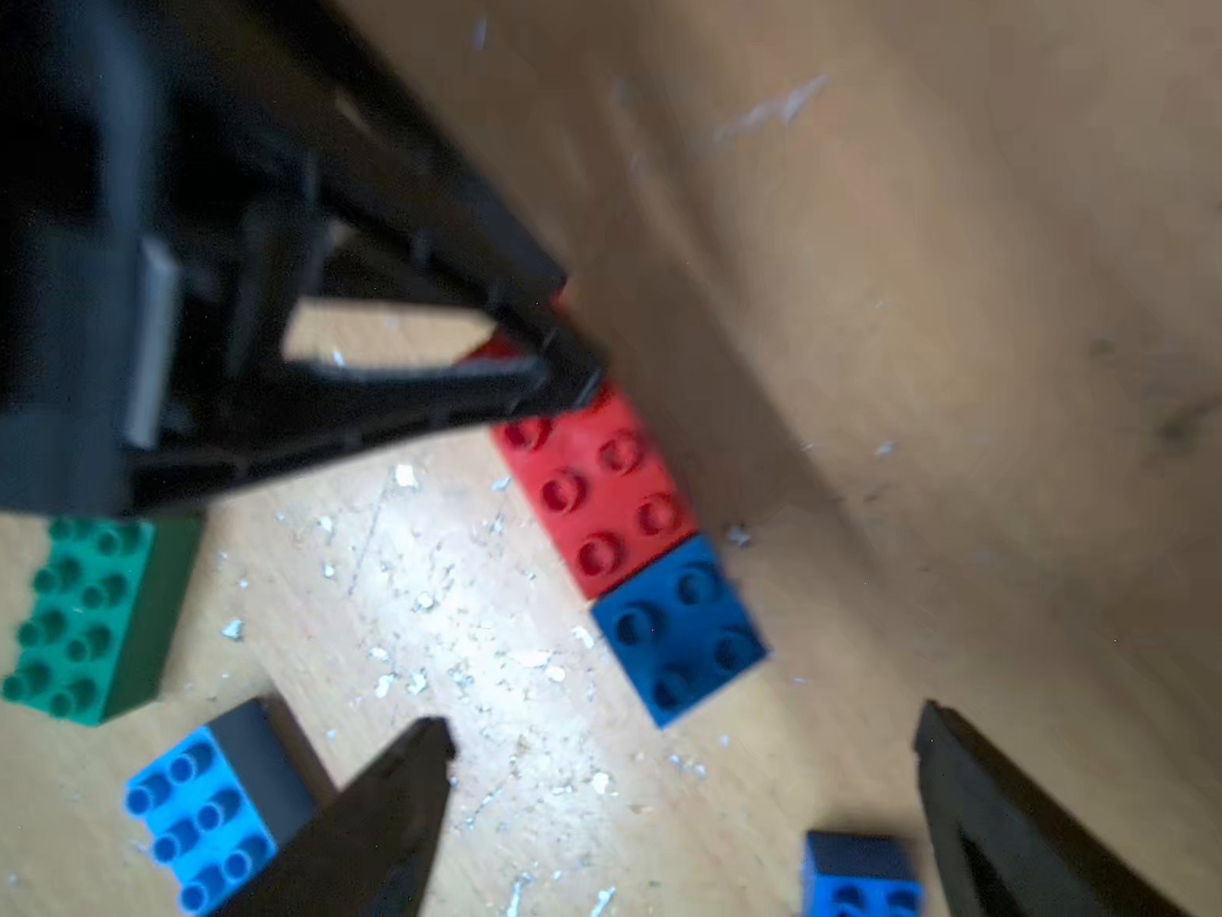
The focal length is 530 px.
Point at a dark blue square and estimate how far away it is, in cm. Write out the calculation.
Location: (675, 624)
Endpoints: (644, 569), (716, 689)
Span in the image = √((716 - 644)² + (689 - 569)²) = 140 px
Physical span ≈ 3.1 cm
Distance = focal length · physical span / span in the image = 530 · 3.1 / 140 = 11.7 cm
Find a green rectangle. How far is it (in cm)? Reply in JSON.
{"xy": [94, 633], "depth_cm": 16.7}
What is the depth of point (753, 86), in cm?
18.2
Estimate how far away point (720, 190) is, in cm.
18.1
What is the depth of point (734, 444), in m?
0.179
